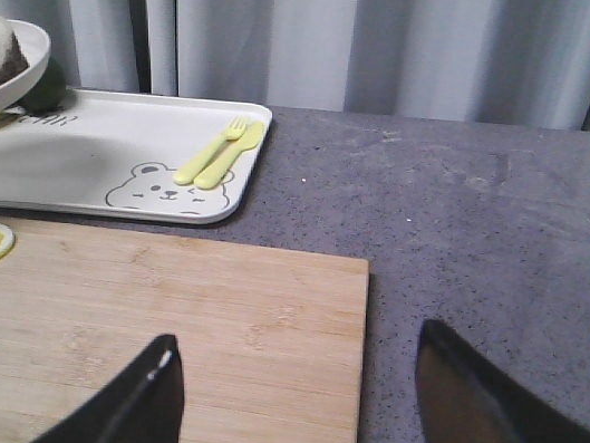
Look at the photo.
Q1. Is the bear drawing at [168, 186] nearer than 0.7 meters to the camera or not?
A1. Yes.

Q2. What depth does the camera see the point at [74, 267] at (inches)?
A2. Approximately 15.9 inches.

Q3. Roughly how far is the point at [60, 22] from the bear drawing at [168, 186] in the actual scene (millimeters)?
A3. Approximately 386 millimeters.

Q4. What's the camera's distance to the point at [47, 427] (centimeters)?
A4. Approximately 29.2 centimeters.

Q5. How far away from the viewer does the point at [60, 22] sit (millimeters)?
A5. Approximately 758 millimeters.

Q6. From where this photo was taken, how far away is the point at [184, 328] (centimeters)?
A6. Approximately 35.4 centimeters.

